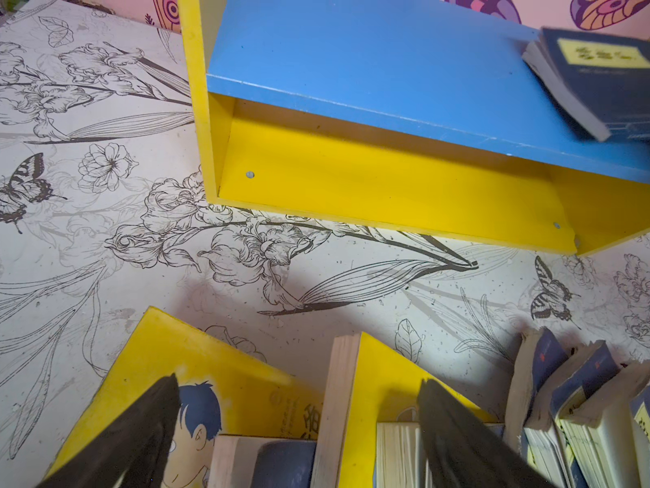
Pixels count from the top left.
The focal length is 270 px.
I need to know: is pixel (607, 39) nearer the camera than pixel (152, 323) is? Reply YES or NO.
=> NO
camera to pixel (86, 351) distance pls
=> 20.5 cm
How far into the scene is the cartoon boy at pixel (201, 413), counting from the camera?
=> 17.2 cm
If I'm looking through this camera, how far away is pixel (115, 81)?
=> 32.4 cm
As seen in the photo, which lies farther from the camera: pixel (250, 375) or pixel (522, 28)?
=> pixel (522, 28)
In the actual world, pixel (324, 418) is how far from the cartoon boy at pixel (201, 413)?
=> 8.1 cm
